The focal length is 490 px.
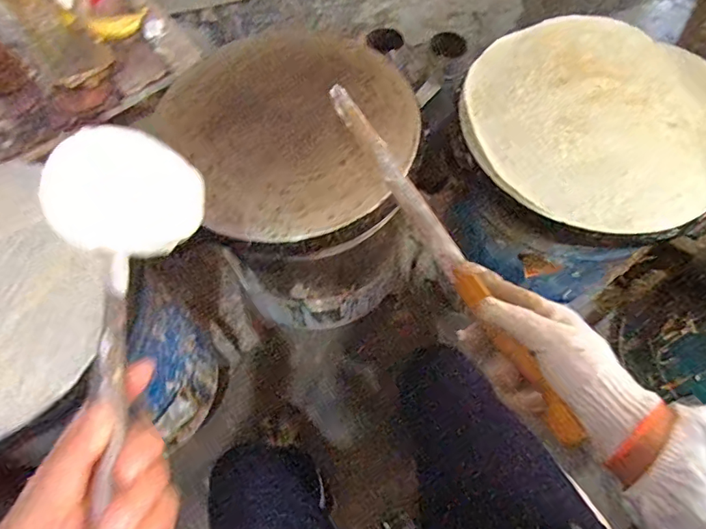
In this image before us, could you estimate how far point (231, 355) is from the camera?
119.6 cm

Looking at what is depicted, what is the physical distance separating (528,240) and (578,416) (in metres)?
0.430

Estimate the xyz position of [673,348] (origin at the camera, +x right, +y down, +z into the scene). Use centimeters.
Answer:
(54.7, 14.3, 83.8)

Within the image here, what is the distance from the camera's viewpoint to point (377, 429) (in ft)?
3.901

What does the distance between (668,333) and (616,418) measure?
2.023 feet

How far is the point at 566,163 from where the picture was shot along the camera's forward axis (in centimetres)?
67.8

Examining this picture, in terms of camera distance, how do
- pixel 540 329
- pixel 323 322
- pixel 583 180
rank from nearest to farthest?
pixel 540 329 < pixel 583 180 < pixel 323 322

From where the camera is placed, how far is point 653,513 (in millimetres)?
345

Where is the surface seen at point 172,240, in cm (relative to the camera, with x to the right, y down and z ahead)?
(-14.9, -2.0, 40.3)

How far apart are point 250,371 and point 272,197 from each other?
705 mm

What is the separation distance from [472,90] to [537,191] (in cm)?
19.1

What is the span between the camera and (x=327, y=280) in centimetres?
80.2

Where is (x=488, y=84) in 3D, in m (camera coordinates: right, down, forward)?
(0.205, -0.272, 0.739)

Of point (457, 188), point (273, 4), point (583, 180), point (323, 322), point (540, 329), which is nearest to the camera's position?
point (540, 329)

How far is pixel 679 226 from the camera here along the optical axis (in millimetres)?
662

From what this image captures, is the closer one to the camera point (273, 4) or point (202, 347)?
point (202, 347)

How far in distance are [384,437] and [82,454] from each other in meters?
1.017

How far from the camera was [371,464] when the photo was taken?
46.12 inches

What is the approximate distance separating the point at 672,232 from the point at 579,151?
163mm

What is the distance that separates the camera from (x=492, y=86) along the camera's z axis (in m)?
0.739

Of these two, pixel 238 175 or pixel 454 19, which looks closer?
pixel 238 175

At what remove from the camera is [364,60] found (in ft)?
2.571

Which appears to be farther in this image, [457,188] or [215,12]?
[215,12]
